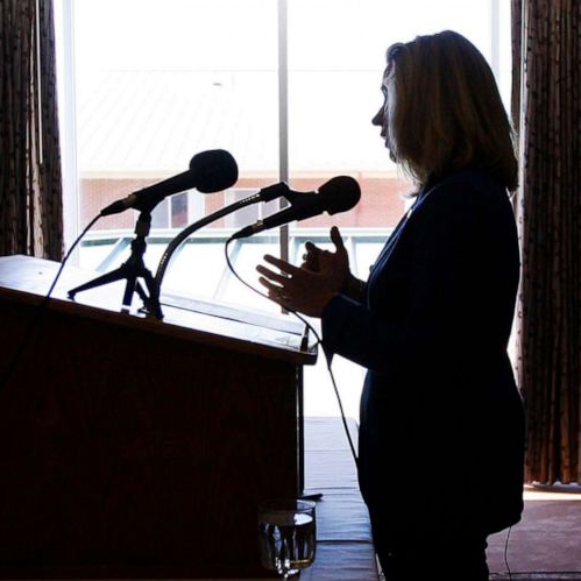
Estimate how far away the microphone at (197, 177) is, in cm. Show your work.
Opposite edges: (99, 213), (238, 171)
True size across the view ≈ 20.0 cm
Size in pixels = √((238 − 99)² + (213 − 171)²) = 145 px
Focal length ≈ 1200 px
Depth = focal length × true size / size in pixels = 1200 × 20.0 / 145 = 165.5 cm
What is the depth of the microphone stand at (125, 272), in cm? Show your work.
Opposite edges: (147, 212), (147, 315)
True size across the view ≈ 14.1 cm
Size in pixels = 315 − 212 = 103 px
Depth = focal length × true size / size in pixels = 1200 × 14.1 / 103 = 164.3 cm
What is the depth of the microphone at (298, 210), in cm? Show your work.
Opposite edges: (232, 235), (359, 202)
True size across the view ≈ 19.0 cm
Size in pixels = √((359 − 232)² + (235 − 202)²) = 131 px
Depth = focal length × true size / size in pixels = 1200 × 19.0 / 131 = 174.0 cm
